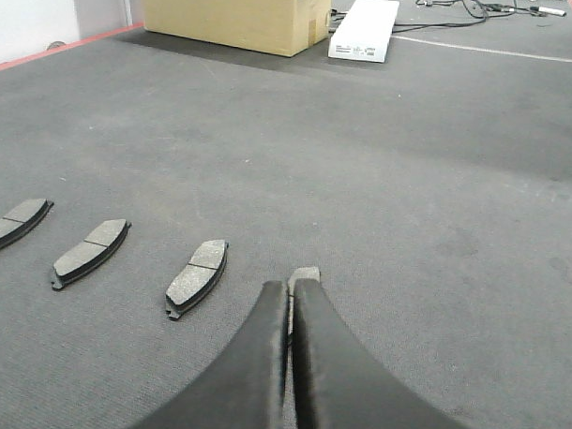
Range to the point at (387,131)? Tell me briefly.
Looks like 79.7cm.
Can you tell how far the point at (495,262) is from the camera? Tell me briefly.
Approximately 51.6cm.
Is the point at (385,343) set back farther from the camera than the point at (334,333)? (Y/N)
Y
